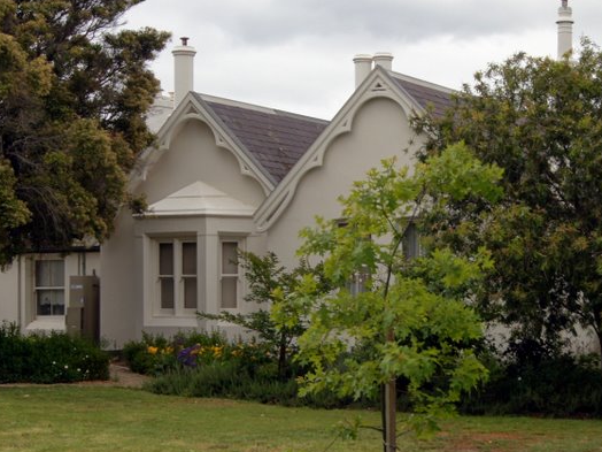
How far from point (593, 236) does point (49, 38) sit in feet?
34.6

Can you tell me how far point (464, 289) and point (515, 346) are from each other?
5862 mm

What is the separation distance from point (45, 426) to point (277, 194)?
31.0 feet

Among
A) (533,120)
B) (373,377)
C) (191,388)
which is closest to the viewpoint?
(373,377)

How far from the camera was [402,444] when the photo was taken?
530 inches

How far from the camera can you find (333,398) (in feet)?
56.0

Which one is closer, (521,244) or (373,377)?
(373,377)

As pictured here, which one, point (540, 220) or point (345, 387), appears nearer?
point (345, 387)

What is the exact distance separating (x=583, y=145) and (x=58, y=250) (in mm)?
13688

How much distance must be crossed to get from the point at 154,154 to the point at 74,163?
5970 millimetres

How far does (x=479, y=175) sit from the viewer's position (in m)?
7.50

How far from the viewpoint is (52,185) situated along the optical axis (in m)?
19.4

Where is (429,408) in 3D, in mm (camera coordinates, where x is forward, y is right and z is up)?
(7722, 880, -1258)

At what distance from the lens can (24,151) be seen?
1984 centimetres

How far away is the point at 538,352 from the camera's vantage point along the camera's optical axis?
17.4m

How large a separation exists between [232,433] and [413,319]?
7.61 m

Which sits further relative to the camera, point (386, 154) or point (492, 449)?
point (386, 154)

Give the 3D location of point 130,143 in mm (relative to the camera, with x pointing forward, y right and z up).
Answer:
(22105, -3260, 1587)

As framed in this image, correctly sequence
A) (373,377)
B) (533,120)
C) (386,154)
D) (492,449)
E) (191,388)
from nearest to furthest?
(373,377)
(492,449)
(533,120)
(191,388)
(386,154)

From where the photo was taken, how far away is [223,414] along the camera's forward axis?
53.9ft

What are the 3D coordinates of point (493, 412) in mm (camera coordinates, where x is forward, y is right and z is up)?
(16454, 2830, -2744)

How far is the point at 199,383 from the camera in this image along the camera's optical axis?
62.9 ft

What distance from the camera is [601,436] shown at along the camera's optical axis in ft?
46.3
